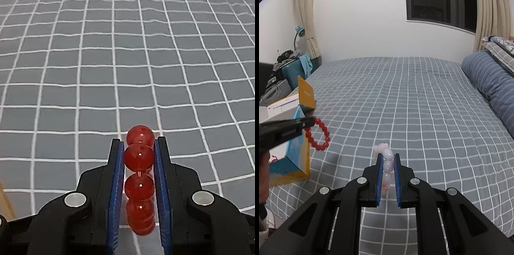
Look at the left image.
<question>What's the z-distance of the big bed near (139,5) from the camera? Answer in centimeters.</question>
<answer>47.2</answer>
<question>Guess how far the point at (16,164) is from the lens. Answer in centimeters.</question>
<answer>28.5</answer>
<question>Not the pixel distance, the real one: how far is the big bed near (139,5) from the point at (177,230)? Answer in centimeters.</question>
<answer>47.5</answer>
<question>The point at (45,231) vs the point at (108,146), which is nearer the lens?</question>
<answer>point at (45,231)</answer>
